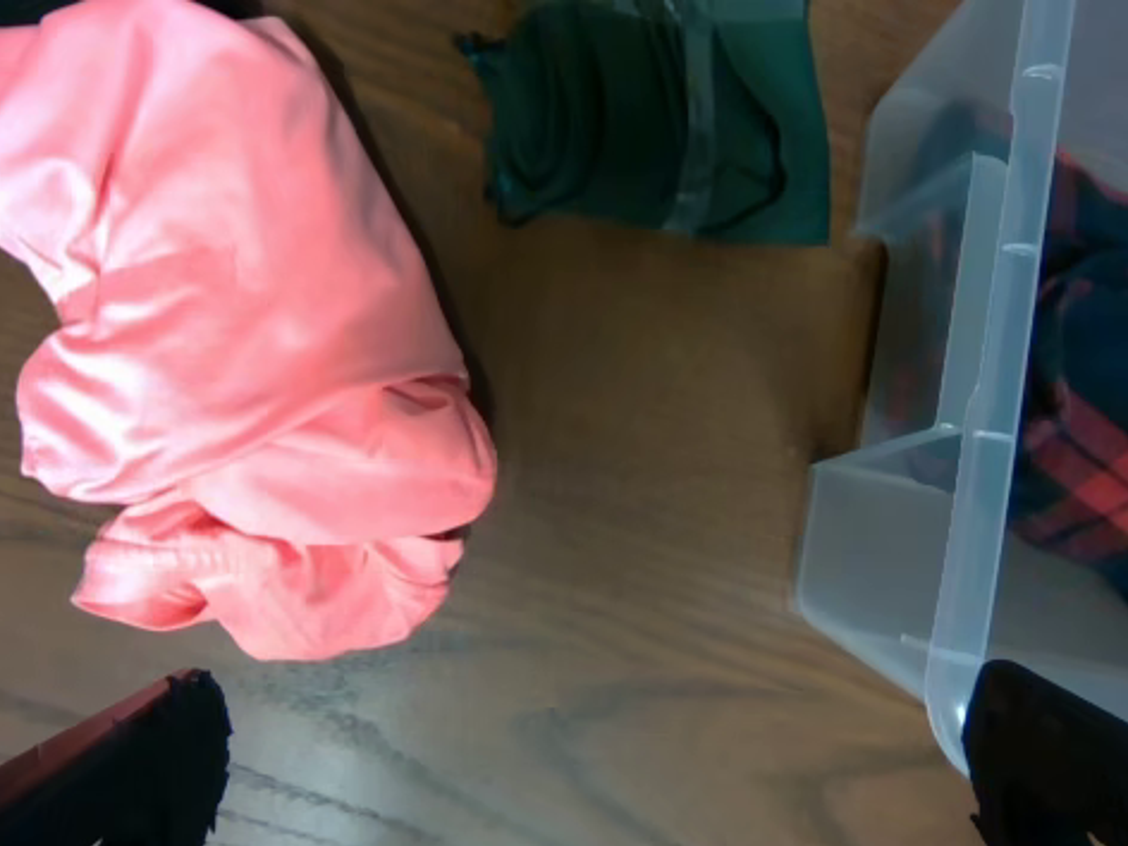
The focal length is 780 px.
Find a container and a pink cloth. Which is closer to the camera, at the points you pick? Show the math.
Container: at (992, 481), depth ≈ 19.6 cm
Pink cloth: at (242, 359), depth ≈ 24.6 cm
Comparison: 19.6 < 24.6
Closer to the camera: container
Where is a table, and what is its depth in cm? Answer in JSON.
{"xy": [646, 550], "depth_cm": 31.7}
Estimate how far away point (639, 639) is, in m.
0.314
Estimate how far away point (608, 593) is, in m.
0.313
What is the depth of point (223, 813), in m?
0.284
